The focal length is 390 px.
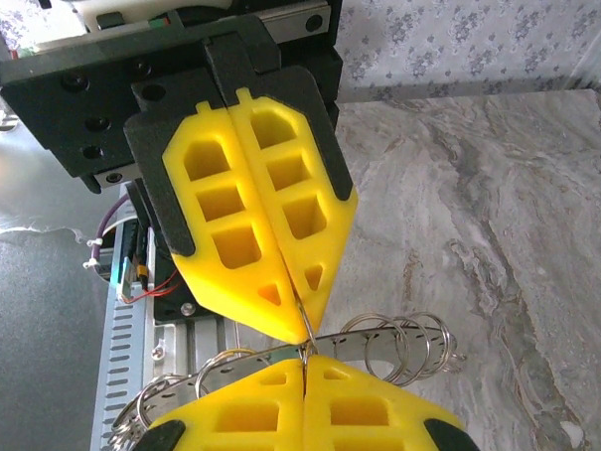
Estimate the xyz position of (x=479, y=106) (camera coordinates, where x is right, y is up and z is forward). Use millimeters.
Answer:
(310, 206, 671)

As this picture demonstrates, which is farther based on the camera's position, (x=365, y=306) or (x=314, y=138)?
(x=365, y=306)

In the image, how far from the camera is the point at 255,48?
4.16 inches

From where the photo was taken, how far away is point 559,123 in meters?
0.656

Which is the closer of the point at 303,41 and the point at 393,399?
the point at 393,399

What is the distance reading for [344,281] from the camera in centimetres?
43.4

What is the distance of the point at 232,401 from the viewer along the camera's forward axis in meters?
0.071

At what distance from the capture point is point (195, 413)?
66mm

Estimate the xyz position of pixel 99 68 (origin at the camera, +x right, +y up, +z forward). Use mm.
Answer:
(-51, 40, 99)

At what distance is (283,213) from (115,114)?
0.193 ft

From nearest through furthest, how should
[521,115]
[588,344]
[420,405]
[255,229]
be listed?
[420,405]
[255,229]
[588,344]
[521,115]

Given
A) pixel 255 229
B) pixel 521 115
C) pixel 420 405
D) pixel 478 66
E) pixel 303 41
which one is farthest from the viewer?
pixel 478 66

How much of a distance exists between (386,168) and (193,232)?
1.619ft

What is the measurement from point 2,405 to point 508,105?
80.3cm

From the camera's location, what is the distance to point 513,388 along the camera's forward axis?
0.370 m

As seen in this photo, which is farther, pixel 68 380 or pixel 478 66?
pixel 478 66

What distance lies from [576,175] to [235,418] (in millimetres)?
665

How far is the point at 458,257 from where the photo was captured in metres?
0.465

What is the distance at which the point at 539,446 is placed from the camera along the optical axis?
340 millimetres

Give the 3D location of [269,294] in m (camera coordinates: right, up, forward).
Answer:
(-0.008, -0.018, 0.098)

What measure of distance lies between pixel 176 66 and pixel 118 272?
14.70 inches

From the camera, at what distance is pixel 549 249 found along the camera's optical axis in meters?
0.481
